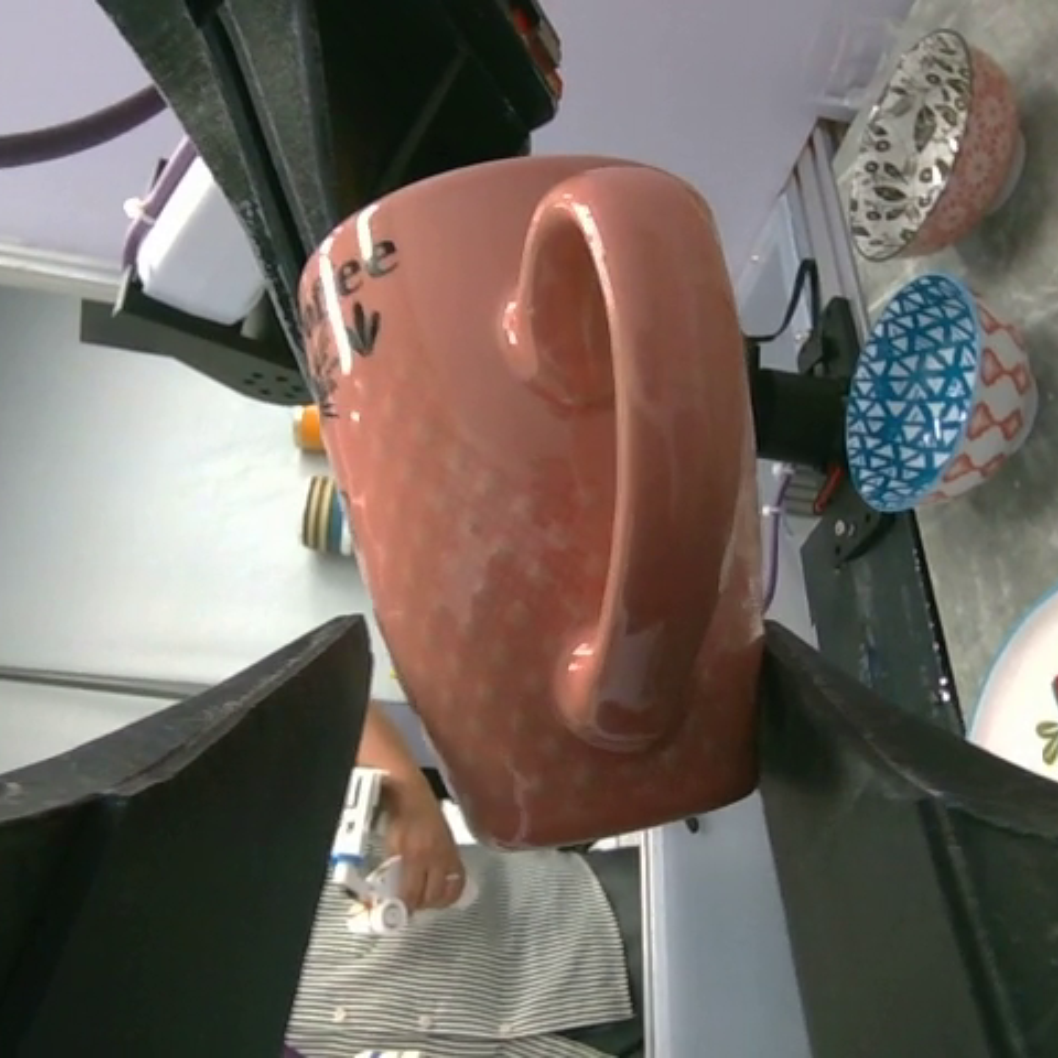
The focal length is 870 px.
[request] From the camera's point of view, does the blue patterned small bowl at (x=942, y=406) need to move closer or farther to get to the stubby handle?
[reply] Closer.
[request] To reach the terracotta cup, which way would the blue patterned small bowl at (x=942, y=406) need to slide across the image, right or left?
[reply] Left.
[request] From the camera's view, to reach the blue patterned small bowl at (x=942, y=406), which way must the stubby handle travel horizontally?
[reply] Right.
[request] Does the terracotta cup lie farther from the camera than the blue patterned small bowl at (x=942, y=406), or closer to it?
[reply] Closer.
